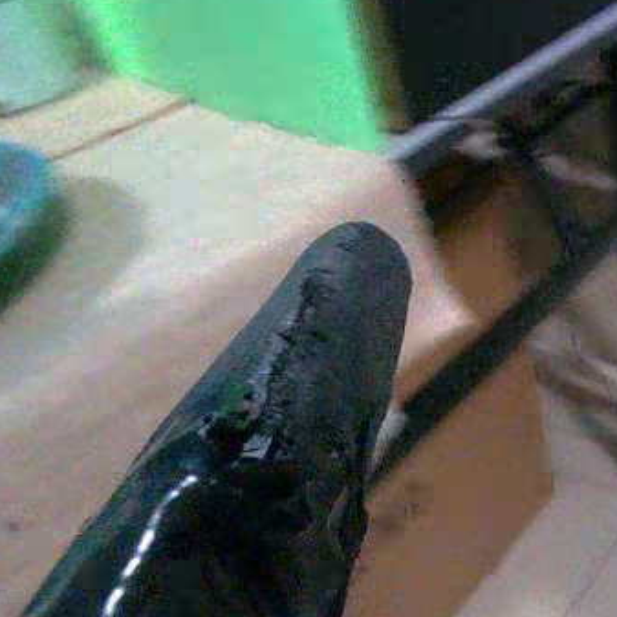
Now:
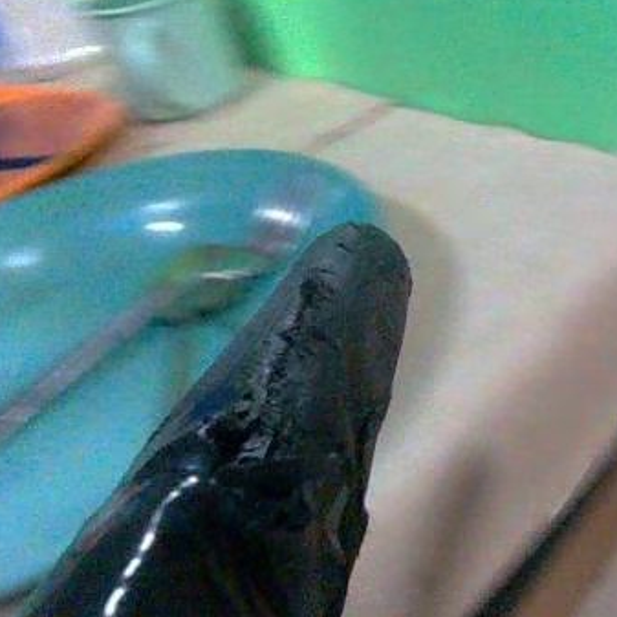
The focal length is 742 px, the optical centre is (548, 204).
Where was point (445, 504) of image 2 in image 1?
[6, 463]
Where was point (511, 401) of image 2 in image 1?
[105, 372]
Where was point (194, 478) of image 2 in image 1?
on the gripper
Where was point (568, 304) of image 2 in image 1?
[202, 286]
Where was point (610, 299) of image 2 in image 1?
[256, 282]
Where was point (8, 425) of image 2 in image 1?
out of view
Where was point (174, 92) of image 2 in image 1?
out of view
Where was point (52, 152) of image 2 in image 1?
out of view
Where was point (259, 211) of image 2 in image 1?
out of view
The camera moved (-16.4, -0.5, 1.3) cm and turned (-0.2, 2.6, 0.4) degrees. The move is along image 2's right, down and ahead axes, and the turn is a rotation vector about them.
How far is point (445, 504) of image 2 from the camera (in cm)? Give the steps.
In image 1: (6, 463)
Lens distortion: small
Without the rotation = (6, 463) rotated by (0.2, -2.6, -0.4) degrees = (-45, 473)
Shift in x = -45 - 445 = -490 px
Pixels from centre = -45 - 548 = -593 px
Depth = (focal length × move right - pixels from centre × move ahead) / shift = (742 × (-16.4) - (-593) × 1.3) / (-490) = (-12168.8 - (-770.9)) / (-490) = -11397.9 / (-490) = 23.3 cm
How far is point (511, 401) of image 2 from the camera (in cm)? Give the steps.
In image 1: (105, 372)
Lens distortion: small
Without the rotation = (105, 372) rotated by (0.2, -2.6, -0.4) degrees = (60, 377)
Shift in x = 60 - 511 = -451 px
Pixels from centre = 60 - 548 = -488 px
Depth = (focal length × move right - pixels from centre × move ahead) / shift = (742 × (-16.4) - (-488) × 1.3) / (-451) = (-12168.8 - (-634.4)) / (-451) = -11534.4 / (-451) = 25.6 cm
